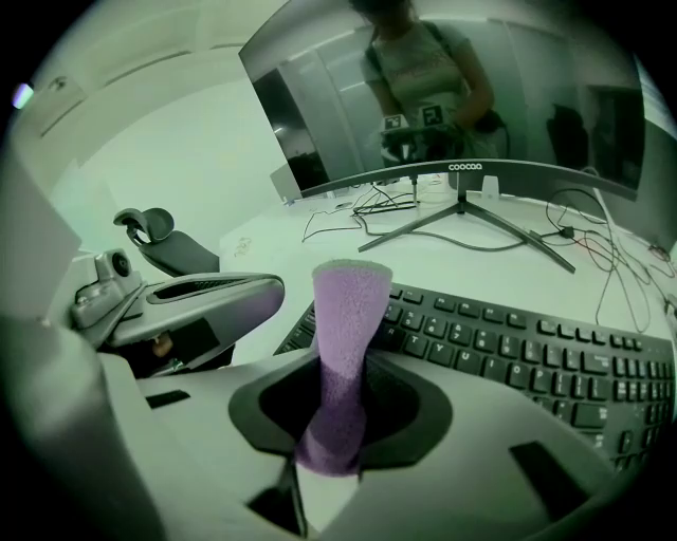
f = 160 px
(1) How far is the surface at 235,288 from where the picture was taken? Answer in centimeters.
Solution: about 8.2 centimeters
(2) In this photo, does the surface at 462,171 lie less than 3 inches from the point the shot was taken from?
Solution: no
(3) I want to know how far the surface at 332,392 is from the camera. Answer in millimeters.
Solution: about 82 millimeters
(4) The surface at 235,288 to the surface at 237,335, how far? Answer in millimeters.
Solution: about 27 millimeters
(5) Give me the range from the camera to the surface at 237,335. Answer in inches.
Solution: about 3.0 inches
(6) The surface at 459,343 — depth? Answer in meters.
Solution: about 0.092 meters
